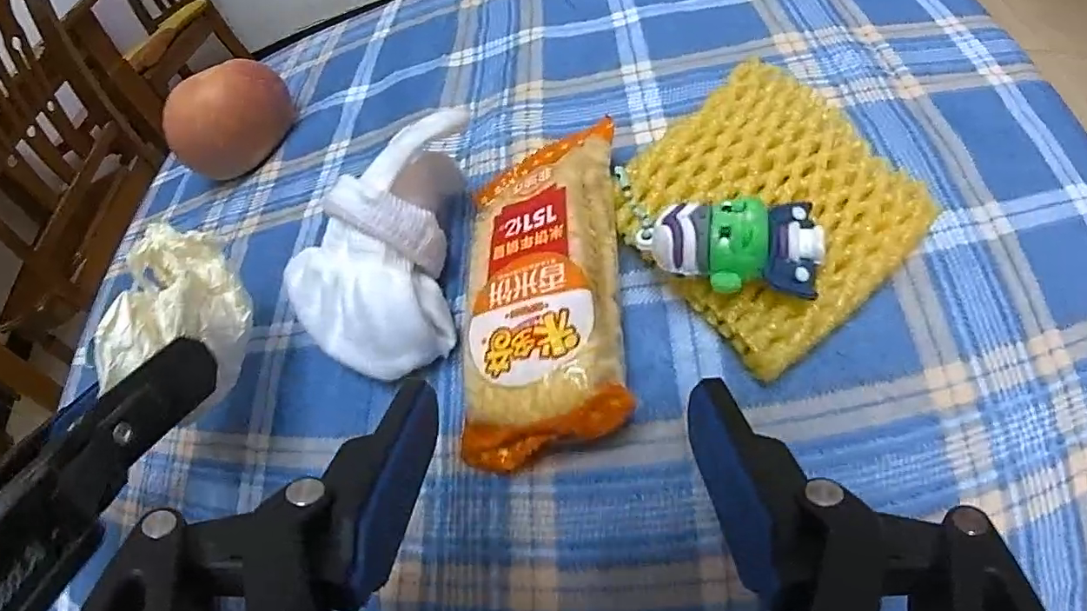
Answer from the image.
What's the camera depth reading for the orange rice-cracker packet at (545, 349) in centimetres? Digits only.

12.7

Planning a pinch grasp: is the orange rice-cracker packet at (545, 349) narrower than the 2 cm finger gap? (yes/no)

No

